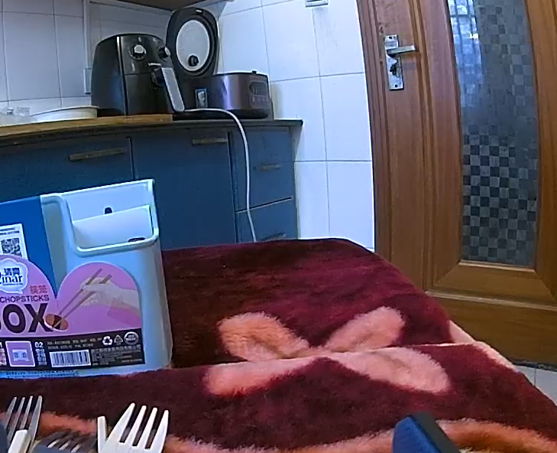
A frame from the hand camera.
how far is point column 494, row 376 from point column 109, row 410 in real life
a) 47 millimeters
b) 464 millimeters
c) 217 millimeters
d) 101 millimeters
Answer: c) 217 millimeters
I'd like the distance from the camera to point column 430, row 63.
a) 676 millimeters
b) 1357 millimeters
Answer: b) 1357 millimeters
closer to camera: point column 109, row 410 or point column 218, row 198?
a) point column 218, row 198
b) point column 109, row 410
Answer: b) point column 109, row 410
